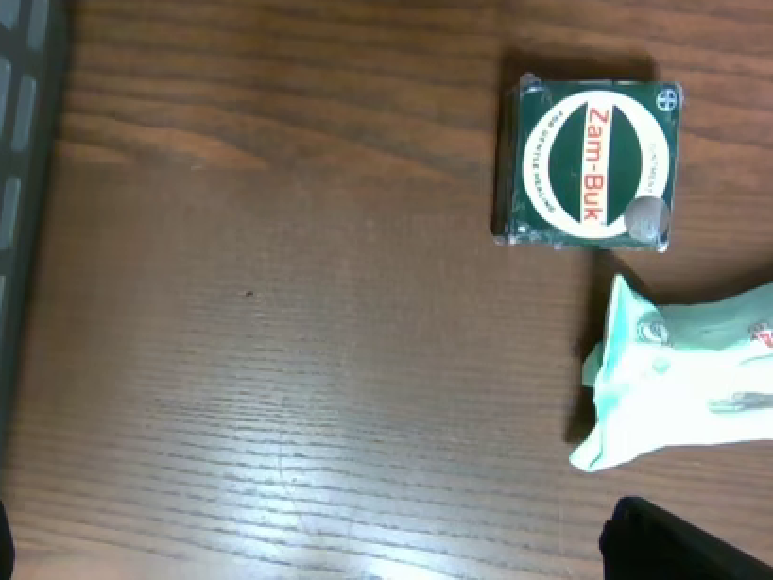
Input: Is moving up or moving down in the wrist cam view what aims the gripper at the green tin seen at (590, 165)?
Output: up
Input: Quick one: lateral offset from the jaws to the pale wipes pack seen at (741, 361)? In m, please.
Output: right 0.163
Input: how far sideways is the green tin seen at (590, 165) from the tool tip
In m, please.
Output: right 0.111
Input: The green tin seen at (590, 165): how far in front of the fingers, along the direction the hand points? In m, please.
Output: 0.163
Input: How far does the hand have to reach forward to get level with the pale wipes pack seen at (741, 361)? In m, please.
Output: 0.123
